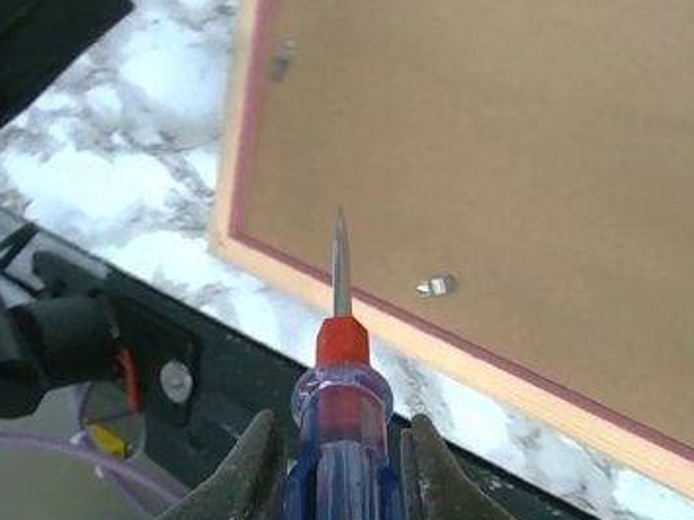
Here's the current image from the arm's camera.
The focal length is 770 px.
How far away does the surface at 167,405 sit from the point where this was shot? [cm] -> 53.0
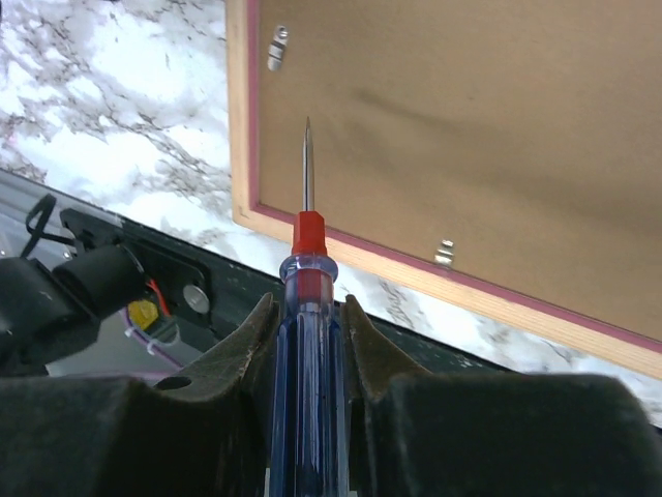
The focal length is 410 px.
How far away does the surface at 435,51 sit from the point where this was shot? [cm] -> 18.6
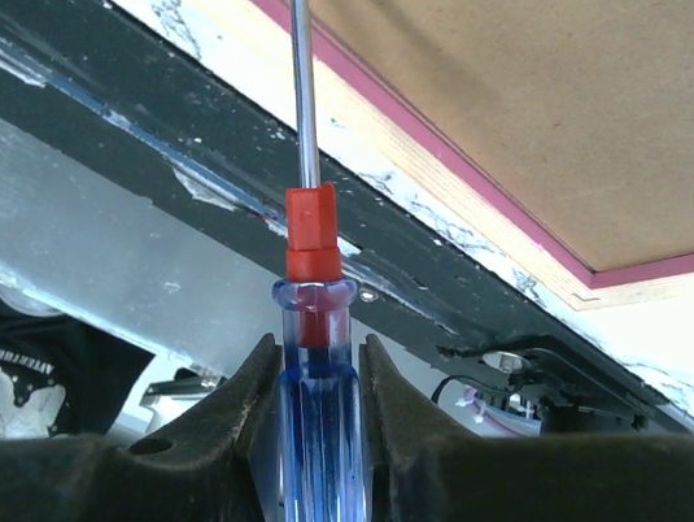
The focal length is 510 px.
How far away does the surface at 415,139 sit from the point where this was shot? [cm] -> 15.7
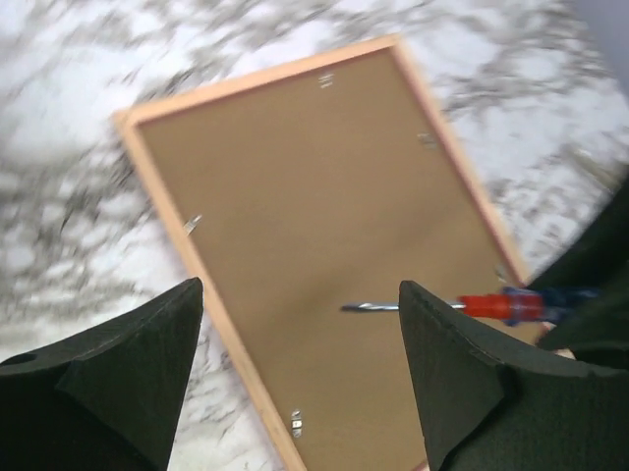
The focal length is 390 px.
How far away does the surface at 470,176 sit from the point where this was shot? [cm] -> 45.5
